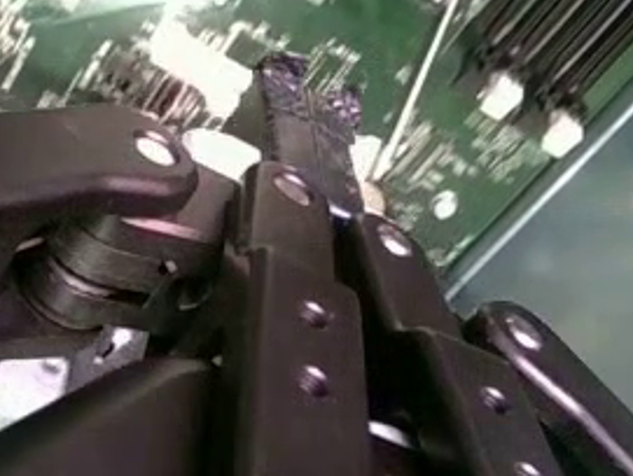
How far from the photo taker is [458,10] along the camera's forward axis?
24.3cm

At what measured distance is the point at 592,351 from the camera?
22.7 cm

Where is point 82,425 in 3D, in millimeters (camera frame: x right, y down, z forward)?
(-19, 15, 75)

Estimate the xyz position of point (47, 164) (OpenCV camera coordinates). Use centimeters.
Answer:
(-2.9, -0.8, 9.8)

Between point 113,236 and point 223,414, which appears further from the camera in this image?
point 113,236

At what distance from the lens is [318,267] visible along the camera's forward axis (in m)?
0.107

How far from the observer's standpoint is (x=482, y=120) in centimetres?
26.3

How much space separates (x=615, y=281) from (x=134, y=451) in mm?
178

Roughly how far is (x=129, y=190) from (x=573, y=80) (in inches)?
6.81

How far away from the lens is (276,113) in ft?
0.485

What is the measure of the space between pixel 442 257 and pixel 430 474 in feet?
0.655

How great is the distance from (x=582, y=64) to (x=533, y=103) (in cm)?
2.0

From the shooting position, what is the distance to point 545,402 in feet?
0.378

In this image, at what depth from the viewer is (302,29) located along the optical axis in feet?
0.800

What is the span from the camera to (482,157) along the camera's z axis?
0.884 feet

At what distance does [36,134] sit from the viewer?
3.99 inches

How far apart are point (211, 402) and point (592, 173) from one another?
19.5 centimetres

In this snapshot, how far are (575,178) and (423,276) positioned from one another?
14.9 cm

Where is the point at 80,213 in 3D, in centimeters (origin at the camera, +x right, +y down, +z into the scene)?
(-2.6, -0.3, 10.2)
